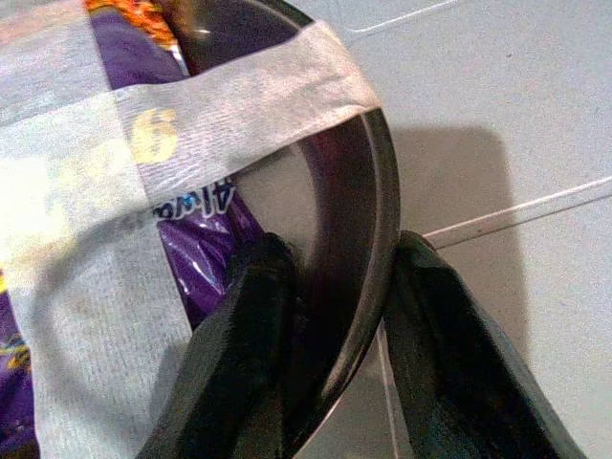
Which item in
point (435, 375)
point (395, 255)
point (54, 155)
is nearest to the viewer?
point (435, 375)

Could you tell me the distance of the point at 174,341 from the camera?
90mm

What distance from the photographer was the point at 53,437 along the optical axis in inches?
3.29

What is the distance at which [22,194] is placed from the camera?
101 mm

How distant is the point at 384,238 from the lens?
0.273 ft

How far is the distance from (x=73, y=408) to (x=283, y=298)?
0.057 m

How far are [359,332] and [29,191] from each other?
0.302 ft

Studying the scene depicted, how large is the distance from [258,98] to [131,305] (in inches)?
2.42

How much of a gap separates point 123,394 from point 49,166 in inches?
2.48

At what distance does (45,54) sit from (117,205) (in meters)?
0.060

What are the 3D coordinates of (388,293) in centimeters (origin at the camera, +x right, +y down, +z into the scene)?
(1.7, 1.4, 8.0)

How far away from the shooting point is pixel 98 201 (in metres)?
0.098

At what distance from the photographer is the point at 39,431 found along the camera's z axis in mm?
85

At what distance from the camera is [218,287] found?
0.097 meters

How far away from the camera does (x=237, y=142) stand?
100 millimetres

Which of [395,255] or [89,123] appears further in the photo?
[89,123]

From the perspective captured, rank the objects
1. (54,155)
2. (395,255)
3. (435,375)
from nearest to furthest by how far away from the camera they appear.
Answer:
(435,375), (395,255), (54,155)

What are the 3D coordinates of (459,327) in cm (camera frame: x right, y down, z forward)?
(2.5, 1.7, 6.4)

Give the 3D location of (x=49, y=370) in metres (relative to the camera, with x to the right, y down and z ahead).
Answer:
(-0.059, 0.033, 0.088)

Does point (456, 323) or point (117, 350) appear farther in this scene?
point (117, 350)

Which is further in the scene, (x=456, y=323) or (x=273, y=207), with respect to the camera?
(x=273, y=207)

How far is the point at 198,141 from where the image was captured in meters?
0.101

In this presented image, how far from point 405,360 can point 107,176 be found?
0.279 ft
